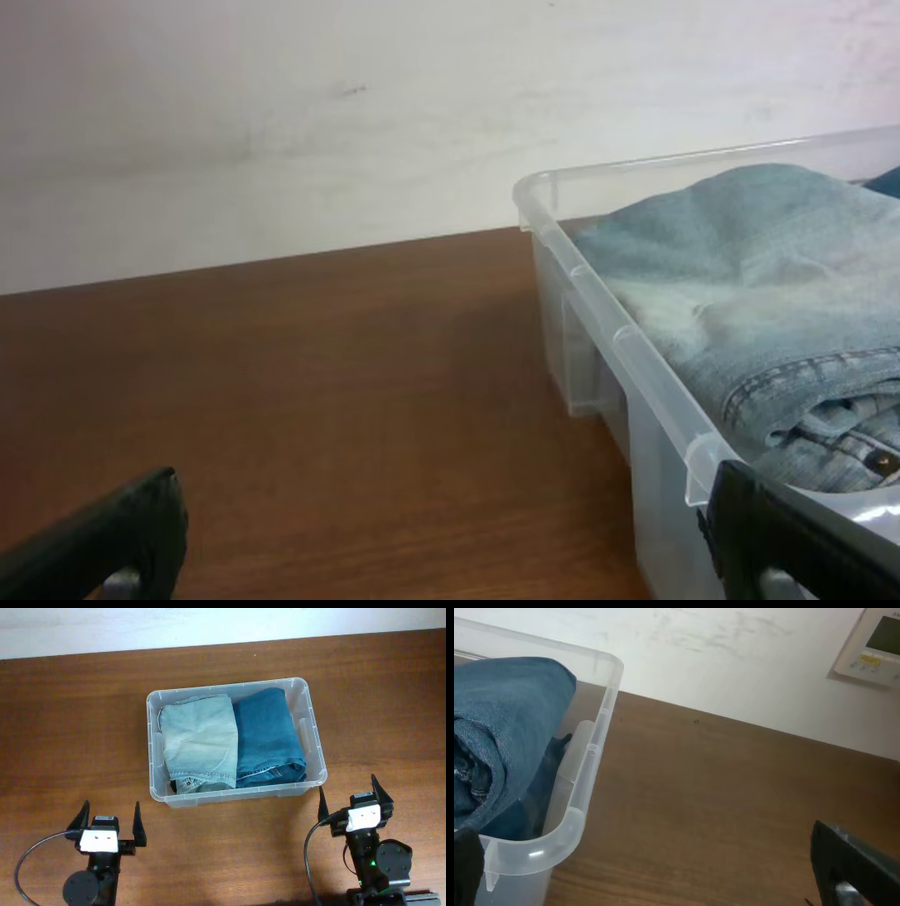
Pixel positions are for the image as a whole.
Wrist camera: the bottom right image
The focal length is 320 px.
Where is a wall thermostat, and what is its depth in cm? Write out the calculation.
Position in the image: (891, 645)
Edges: (878, 683), (899, 608)
Size in the image = √((899 − 878)² + (683 − 608)²) = 78 px
Real size ≈ 12.8 cm
Distance from the camera = focal length × real size ÷ size in the image = 320 × 12.8 ÷ 78 = 52.5 cm
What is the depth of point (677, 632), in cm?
58.2
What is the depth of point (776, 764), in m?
0.523
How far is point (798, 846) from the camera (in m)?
0.366
